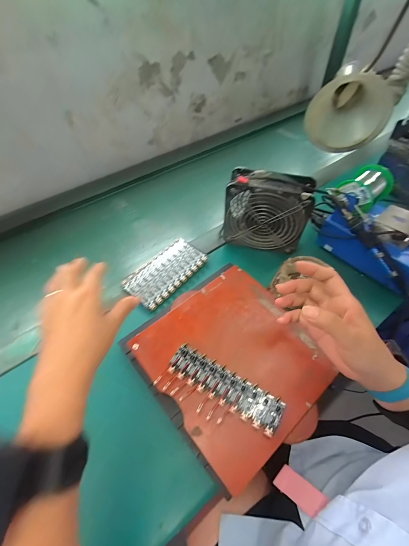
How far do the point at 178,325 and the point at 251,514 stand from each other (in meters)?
0.297

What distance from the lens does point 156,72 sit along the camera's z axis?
0.674 metres

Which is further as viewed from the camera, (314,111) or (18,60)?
(314,111)

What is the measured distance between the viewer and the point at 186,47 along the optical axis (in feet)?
2.306

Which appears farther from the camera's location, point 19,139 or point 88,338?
point 19,139

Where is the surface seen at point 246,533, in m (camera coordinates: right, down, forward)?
(0.059, 0.367, 0.356)

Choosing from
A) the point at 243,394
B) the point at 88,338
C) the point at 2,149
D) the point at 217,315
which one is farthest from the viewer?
the point at 2,149

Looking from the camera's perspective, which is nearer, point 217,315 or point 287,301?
point 287,301

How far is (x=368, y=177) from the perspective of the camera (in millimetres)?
485

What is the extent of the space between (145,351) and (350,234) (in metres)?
0.403

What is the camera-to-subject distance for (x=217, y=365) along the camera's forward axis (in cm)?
35.1

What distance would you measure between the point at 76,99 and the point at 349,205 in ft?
2.164

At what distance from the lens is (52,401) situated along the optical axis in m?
0.207

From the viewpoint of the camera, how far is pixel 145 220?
2.128 ft

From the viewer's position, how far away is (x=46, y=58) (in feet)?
1.798

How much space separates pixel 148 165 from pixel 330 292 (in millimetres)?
653

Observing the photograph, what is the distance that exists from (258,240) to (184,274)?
16.5 cm

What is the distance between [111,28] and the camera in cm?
56.9

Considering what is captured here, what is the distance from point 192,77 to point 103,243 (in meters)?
0.583

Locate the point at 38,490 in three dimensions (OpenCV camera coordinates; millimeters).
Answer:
(-122, 160, 186)

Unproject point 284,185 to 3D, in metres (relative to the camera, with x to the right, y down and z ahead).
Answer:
(0.134, -0.147, 0.423)

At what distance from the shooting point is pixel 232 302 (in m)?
0.417

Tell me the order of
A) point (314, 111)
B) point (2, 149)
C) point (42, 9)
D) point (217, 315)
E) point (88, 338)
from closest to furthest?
point (88, 338)
point (217, 315)
point (42, 9)
point (2, 149)
point (314, 111)
